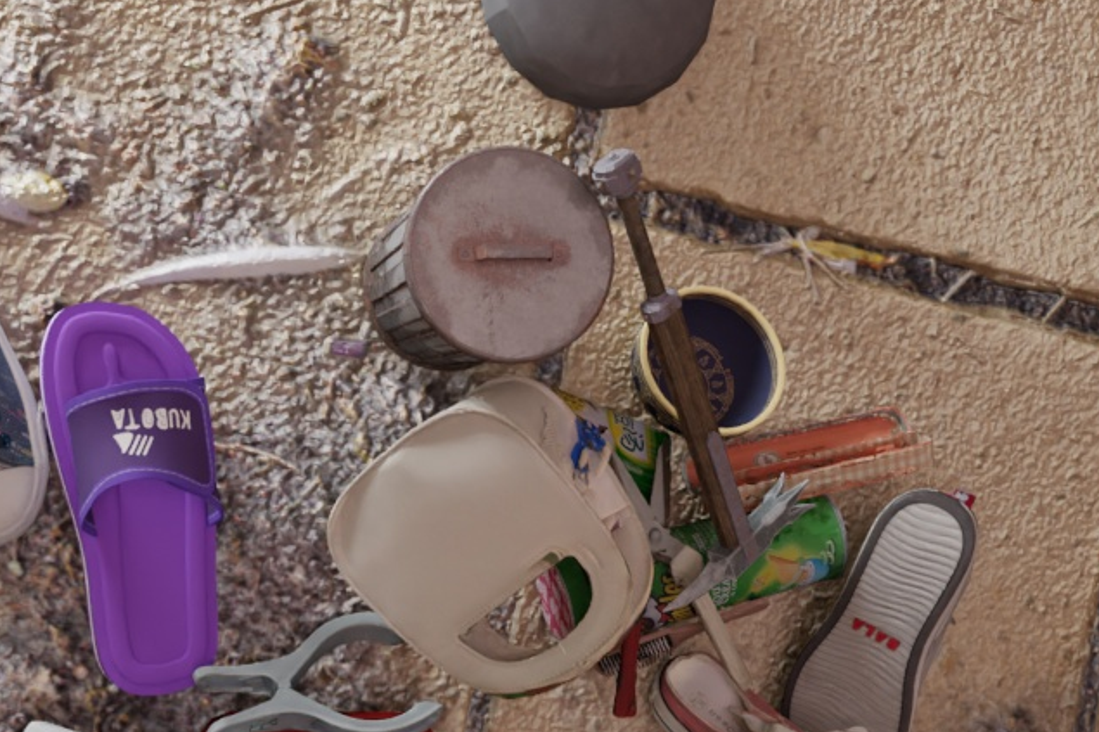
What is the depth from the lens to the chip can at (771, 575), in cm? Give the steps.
Opposite edges: (542, 614), (843, 524)
Real span parallel to the image plane ≈ 23.0 cm
Span in the image = √((843 - 542)² + (614 - 524)²) = 314 px
Focal length ≈ 1590 px
Depth = focal length · real span / span in the image = 1590 · 23.0 / 314 = 116.5 cm
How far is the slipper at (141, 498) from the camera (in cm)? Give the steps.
Opposite edges: (104, 303), (181, 690)
Real span parallel to the image plane ≈ 26.1 cm
Span in the image = √((181 - 104)² + (690 - 303)²) = 395 px
Depth = focal length · real span / span in the image = 1590 · 26.1 / 395 = 105.1 cm
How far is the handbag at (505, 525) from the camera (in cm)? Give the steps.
Opposite edges: (374, 612), (602, 412)
Real span parallel to the image plane ≈ 20.6 cm
Span in the image = √((602 - 374)² + (612 - 412)²) = 303 px
Depth = focal length · real span / span in the image = 1590 · 20.6 / 303 = 108.1 cm
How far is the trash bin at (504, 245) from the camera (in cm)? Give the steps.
Opposite edges: (367, 257), (614, 257)
Real span parallel to the image plane ≈ 16.1 cm
Span in the image = 614 - 367 = 247 px
Depth = focal length · real span / span in the image = 1590 · 16.1 / 247 = 103.6 cm
